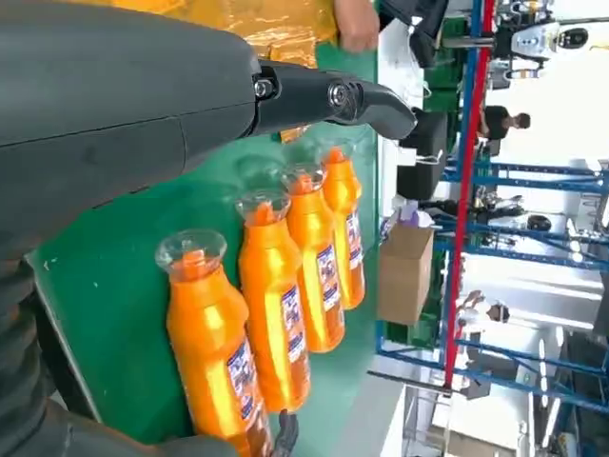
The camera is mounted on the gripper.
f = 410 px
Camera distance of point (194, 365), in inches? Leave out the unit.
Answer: 15.3
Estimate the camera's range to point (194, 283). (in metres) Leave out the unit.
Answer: 0.371
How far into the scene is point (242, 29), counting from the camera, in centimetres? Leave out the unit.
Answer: 44.0
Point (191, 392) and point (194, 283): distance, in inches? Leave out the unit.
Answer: 4.8
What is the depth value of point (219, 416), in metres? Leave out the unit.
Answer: 0.410
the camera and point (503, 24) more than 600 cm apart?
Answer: No
